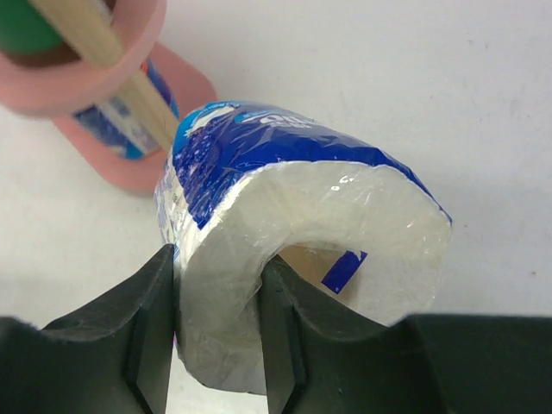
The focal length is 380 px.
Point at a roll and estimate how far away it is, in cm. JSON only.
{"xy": [277, 185], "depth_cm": 11.7}
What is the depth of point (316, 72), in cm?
45.3
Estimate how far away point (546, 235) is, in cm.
32.8
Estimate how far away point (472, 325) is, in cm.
3.3
